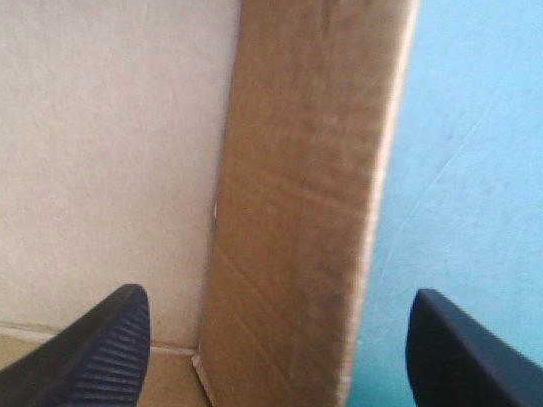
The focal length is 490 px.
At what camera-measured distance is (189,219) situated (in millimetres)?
201

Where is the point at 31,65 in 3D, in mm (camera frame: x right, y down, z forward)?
(-92, -53, 190)

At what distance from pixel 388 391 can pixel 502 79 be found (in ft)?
0.45

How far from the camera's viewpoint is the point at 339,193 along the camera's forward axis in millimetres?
104

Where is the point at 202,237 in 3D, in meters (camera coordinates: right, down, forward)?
(-0.028, 0.014, 0.203)

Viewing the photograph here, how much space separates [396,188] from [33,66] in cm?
15.0

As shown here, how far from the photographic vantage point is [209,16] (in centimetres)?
18.7

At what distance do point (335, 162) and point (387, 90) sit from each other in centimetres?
2.0

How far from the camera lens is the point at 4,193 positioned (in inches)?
7.83

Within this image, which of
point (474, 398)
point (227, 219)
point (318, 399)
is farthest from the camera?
point (227, 219)

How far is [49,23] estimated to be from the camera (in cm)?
18.7

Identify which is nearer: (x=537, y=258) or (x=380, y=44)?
(x=380, y=44)

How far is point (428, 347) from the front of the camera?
0.356 feet

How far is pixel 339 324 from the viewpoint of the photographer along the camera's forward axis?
102 mm

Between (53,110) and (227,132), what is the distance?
0.07 m

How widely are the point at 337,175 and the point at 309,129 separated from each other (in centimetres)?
1.9

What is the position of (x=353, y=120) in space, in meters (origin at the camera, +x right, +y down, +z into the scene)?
(0.017, -0.017, 0.102)

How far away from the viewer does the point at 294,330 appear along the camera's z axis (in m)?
0.12

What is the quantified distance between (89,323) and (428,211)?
0.15 m

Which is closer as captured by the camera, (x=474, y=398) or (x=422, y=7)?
(x=474, y=398)

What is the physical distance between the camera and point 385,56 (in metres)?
0.09

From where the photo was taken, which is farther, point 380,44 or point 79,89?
point 79,89

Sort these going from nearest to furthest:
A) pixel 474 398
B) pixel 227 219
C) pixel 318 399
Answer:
1. pixel 474 398
2. pixel 318 399
3. pixel 227 219
